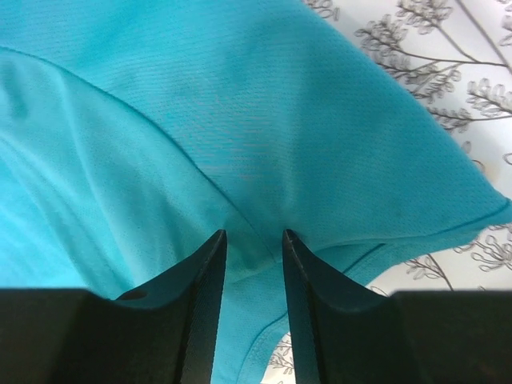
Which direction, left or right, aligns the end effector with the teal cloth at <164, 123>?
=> left
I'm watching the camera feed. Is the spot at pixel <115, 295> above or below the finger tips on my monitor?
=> below
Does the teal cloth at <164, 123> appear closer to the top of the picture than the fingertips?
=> yes
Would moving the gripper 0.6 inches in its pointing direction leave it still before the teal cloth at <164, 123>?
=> yes
